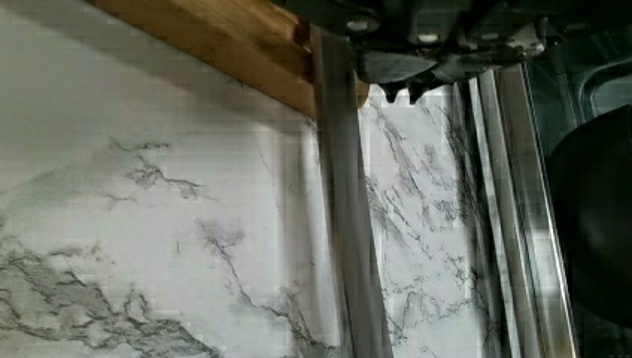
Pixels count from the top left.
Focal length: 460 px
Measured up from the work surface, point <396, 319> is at 0 cm.
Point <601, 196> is 8 cm above the work surface.
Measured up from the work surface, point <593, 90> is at 6 cm.
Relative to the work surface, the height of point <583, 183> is 7 cm.
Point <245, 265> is 0 cm above the work surface.
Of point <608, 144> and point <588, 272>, point <608, 144> is higher.
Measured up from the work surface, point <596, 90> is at 6 cm.
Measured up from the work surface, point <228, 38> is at 2 cm.
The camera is 13 cm above the work surface.
